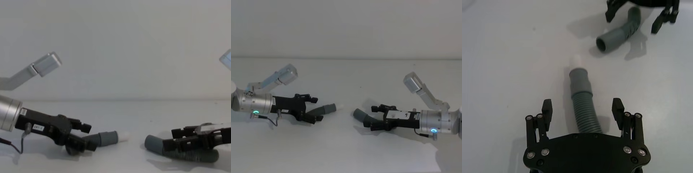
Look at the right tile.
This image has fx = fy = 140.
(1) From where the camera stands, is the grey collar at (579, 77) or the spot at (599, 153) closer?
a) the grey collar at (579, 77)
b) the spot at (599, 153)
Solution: b) the spot at (599, 153)
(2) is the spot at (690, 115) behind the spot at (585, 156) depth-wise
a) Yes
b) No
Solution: a) Yes
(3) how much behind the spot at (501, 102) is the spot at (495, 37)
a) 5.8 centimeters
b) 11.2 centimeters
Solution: a) 5.8 centimeters
